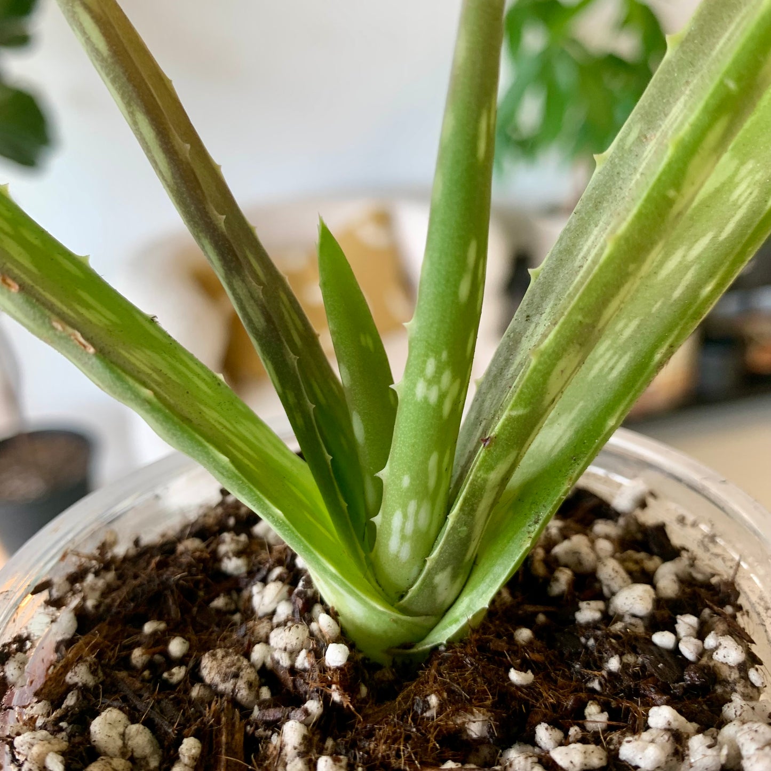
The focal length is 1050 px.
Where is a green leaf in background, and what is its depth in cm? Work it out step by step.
Position in the image: (358, 364)
Edge pixels: (323, 223), (376, 512)
Size in pixels = √((376 - 323)² + (512 - 223)²) = 294 px
Real size ≈ 3.8 cm
Depth = focal length × real size / size in pixels = 1050 × 3.8 / 294 = 13.6 cm
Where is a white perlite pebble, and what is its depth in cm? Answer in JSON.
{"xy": [230, 676], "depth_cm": 13.5}
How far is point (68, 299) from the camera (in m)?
0.107
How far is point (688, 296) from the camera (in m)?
0.112
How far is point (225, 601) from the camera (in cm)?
15.1
